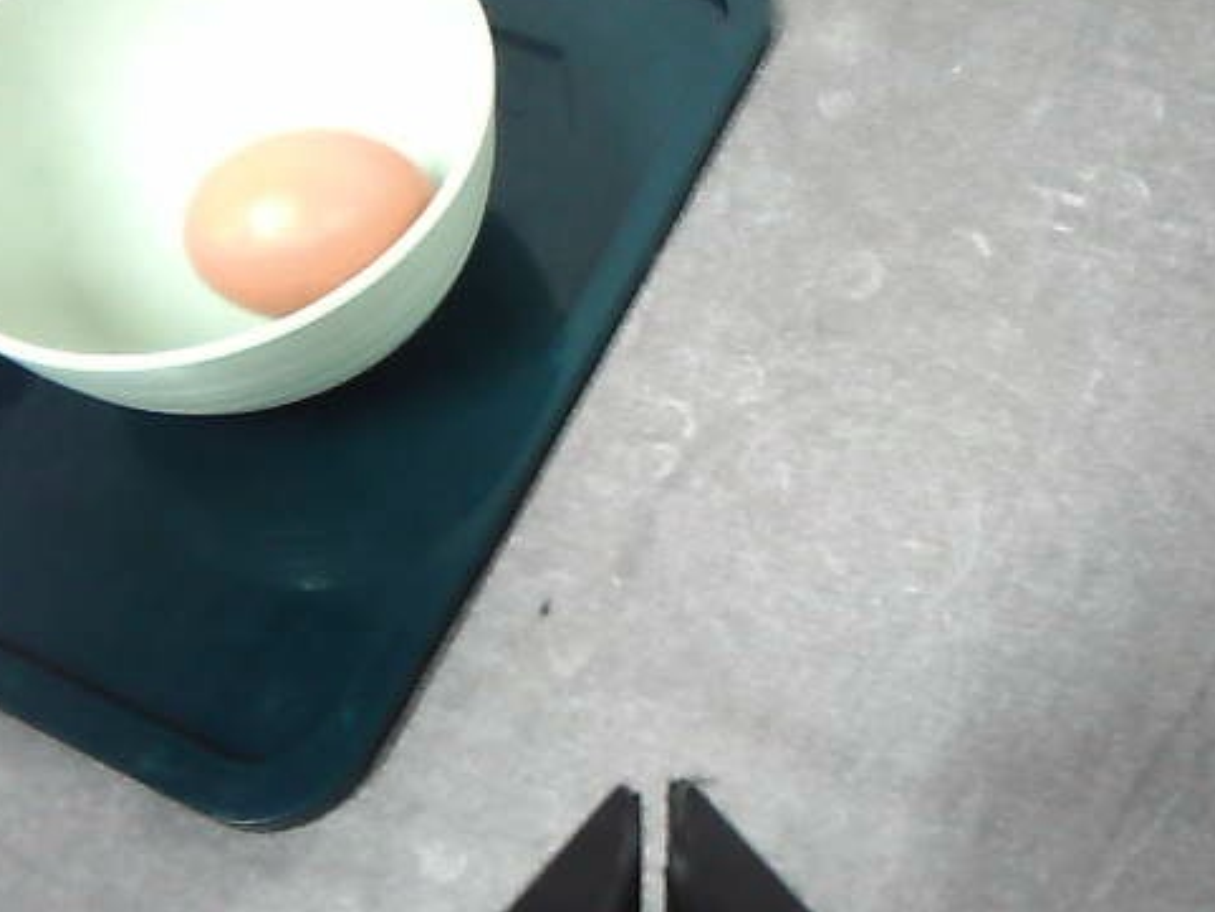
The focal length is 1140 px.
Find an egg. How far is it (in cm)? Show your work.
Position in the image: (301, 208)
Opposite edges: (202, 275), (393, 148)
Apparent span = sqrt((393 - 202)**2 + (275 - 148)**2) = 229 px
Real span ~ 5.5 cm
Distance = focal length * real span / apparent span = 1140 * 5.5 / 229 = 27.4 cm
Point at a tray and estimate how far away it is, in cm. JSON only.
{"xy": [215, 600], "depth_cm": 26.5}
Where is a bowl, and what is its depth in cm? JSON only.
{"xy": [64, 122], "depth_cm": 26.8}
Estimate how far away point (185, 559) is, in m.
0.270
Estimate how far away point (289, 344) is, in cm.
22.5
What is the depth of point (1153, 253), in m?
0.287
